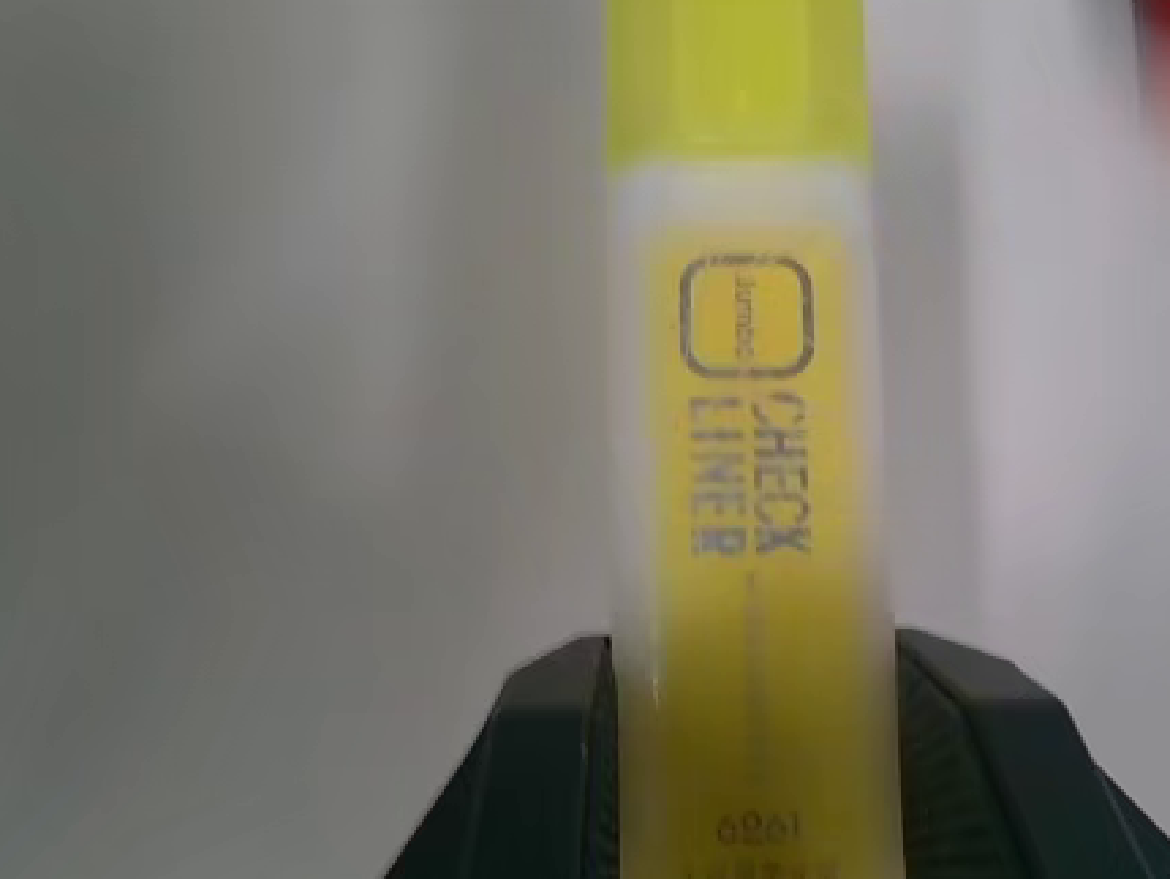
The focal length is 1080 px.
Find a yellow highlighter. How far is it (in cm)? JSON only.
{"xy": [760, 820], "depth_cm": 8.6}
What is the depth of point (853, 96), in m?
0.094
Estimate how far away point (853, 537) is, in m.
0.088
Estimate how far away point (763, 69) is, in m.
0.092
